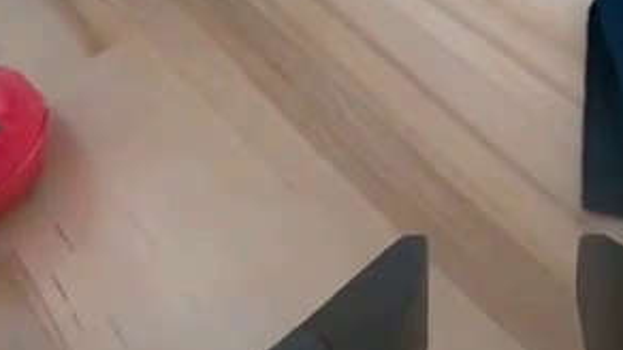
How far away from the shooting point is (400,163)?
10.54 inches

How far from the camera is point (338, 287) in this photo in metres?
0.246

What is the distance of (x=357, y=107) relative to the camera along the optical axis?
0.286 meters

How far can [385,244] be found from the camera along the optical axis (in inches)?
9.87

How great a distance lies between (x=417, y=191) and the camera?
0.852 ft

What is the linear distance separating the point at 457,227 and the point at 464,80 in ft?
0.227

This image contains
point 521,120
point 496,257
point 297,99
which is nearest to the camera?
point 496,257

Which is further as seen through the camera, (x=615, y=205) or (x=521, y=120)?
(x=521, y=120)

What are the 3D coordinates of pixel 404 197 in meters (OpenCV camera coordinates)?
(0.035, 0.008, 0.259)

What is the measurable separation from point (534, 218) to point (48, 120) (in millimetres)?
203

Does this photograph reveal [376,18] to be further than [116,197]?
Yes

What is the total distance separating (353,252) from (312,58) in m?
0.096

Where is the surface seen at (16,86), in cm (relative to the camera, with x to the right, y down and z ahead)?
(-10.7, -3.3, 28.0)

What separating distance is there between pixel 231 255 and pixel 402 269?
17.5 cm

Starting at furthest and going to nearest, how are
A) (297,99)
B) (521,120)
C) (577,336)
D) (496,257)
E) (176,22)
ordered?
(176,22), (297,99), (521,120), (496,257), (577,336)

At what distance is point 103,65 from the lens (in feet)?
1.061

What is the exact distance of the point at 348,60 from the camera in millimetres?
300

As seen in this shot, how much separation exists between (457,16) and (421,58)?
0.097 ft

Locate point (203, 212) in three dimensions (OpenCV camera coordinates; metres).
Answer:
(-0.038, 0.014, 0.273)

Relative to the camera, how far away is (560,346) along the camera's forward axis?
21.9 cm

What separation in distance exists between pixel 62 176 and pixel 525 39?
0.645 ft

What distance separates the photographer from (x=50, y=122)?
31.1 centimetres

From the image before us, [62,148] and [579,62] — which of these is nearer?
[579,62]
